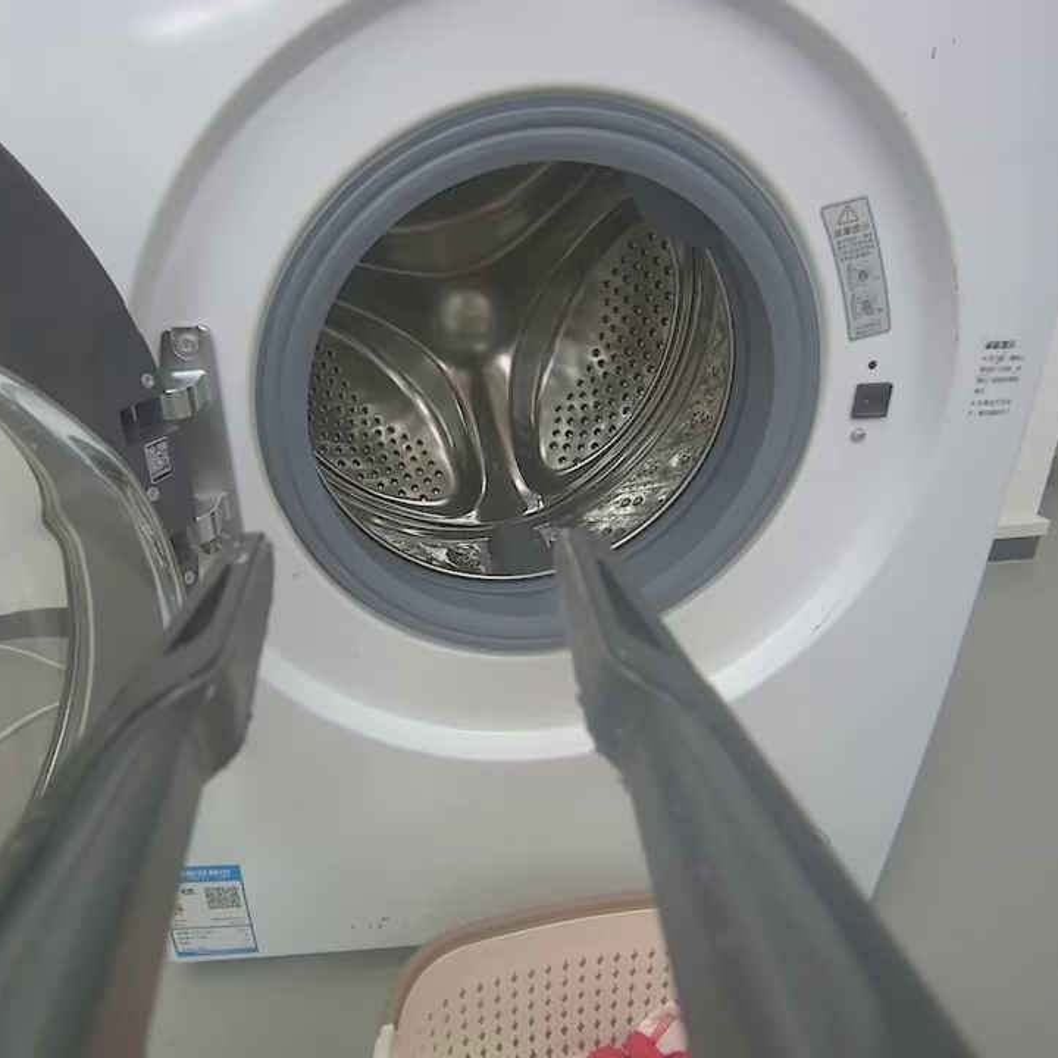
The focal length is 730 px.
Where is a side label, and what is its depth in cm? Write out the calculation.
Position in the image: (848, 215)
Opposite edges: (844, 202), (874, 335)
Size in the image = √((874 - 844)² + (335 - 202)²) = 136 px
Physical size ≈ 8.2 cm
Depth = focal length × physical size / size in the image = 730 × 8.2 / 136 = 44.0 cm
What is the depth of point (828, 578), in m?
0.499
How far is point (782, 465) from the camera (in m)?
0.465
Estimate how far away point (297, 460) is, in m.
0.449
